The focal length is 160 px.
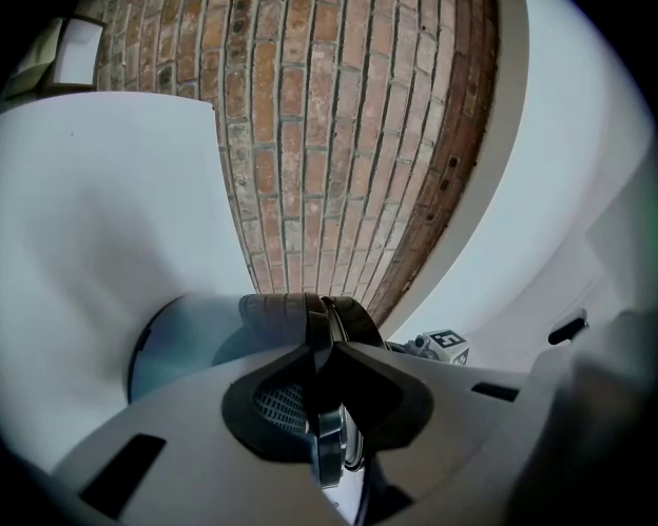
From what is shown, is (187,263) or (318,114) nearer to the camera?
(187,263)

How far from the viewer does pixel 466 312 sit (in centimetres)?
79.9

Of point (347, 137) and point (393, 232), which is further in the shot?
point (393, 232)

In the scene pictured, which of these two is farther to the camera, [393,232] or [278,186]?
[393,232]

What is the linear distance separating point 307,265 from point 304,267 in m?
0.014

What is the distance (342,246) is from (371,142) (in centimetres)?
31.0

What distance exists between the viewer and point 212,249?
0.278 meters

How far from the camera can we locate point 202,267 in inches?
9.48

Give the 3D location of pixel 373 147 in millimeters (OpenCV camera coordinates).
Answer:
(111, -281, 332)

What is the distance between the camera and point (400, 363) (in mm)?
72

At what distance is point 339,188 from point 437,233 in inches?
16.81

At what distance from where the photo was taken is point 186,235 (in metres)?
0.193

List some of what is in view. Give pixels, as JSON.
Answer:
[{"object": "thin black side handle", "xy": [566, 330]}]

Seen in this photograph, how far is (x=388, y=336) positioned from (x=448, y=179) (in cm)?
80.7

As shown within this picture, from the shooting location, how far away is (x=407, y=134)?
314 millimetres

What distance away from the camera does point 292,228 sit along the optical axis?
1.461ft

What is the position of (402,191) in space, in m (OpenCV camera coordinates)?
(0.214, -0.208, 0.420)

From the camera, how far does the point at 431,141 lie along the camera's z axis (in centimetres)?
32.8
